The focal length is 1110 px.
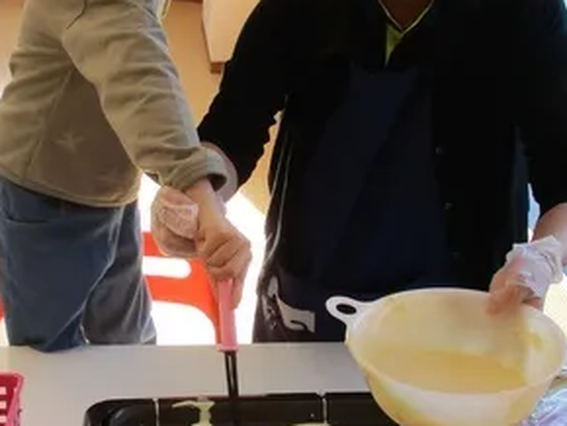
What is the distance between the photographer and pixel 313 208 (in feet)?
4.84

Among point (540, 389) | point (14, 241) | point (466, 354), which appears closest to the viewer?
point (540, 389)

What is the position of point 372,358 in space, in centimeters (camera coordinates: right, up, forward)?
(9, -15, 120)

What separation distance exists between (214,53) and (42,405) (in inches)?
155

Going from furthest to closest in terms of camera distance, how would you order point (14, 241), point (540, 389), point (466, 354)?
point (14, 241) → point (466, 354) → point (540, 389)

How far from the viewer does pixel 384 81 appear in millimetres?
1412

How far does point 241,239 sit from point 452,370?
27cm

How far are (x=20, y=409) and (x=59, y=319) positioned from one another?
27 centimetres

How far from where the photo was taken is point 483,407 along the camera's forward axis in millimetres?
1038

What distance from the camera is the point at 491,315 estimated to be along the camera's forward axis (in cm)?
121

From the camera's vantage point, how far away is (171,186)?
122 centimetres

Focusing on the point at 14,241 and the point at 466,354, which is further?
the point at 14,241

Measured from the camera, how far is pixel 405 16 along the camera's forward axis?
56.7 inches

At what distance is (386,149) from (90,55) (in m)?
0.40

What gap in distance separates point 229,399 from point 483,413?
1.03ft

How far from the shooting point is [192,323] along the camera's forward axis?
2998 millimetres

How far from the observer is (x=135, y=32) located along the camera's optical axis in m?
1.26

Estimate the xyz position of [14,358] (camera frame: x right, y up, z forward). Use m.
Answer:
(-0.34, -0.19, 1.40)

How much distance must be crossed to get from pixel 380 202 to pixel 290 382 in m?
0.26

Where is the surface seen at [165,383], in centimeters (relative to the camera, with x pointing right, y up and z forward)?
(-15, -21, 136)

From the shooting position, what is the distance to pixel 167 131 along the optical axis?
3.98ft

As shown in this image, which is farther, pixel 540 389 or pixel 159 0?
pixel 159 0
